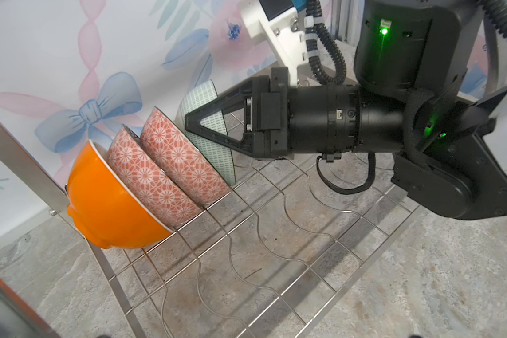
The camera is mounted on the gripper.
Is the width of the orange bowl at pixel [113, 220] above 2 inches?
yep

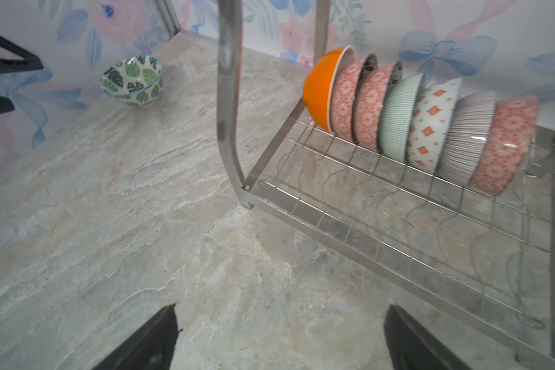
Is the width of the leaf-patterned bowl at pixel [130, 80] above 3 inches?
yep

